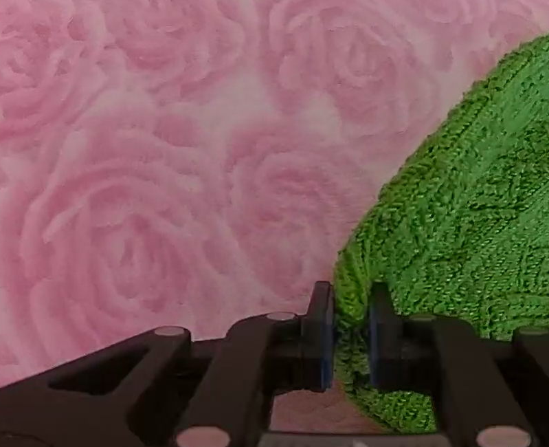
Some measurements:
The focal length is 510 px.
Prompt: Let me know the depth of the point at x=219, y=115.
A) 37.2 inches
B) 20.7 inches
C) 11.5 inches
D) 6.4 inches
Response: C

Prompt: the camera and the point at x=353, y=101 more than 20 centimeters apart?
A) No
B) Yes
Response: B

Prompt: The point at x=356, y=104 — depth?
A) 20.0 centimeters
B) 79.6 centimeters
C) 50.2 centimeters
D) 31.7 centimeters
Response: D

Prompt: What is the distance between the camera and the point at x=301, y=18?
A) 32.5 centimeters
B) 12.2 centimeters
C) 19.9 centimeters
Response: A

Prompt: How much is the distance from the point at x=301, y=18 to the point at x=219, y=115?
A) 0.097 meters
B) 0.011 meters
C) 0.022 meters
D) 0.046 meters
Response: A

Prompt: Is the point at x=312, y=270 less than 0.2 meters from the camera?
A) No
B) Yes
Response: A

